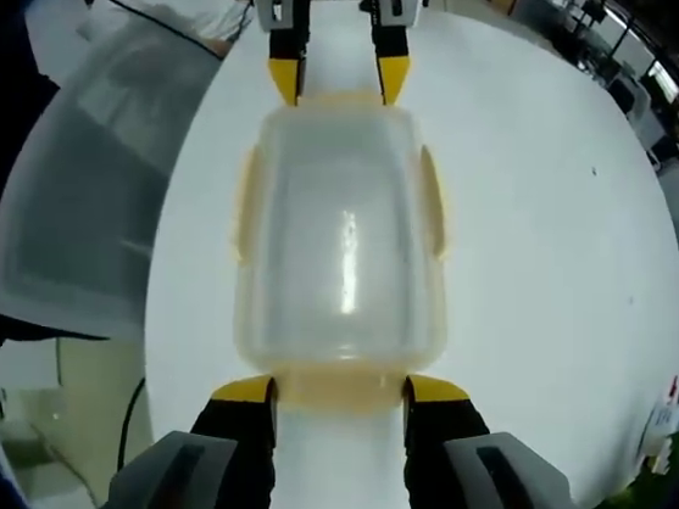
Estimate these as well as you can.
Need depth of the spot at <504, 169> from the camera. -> Somewhere near 231 millimeters.
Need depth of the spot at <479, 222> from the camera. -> Somewhere near 212 millimeters.
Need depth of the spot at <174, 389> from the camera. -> Somewhere near 169 millimeters.
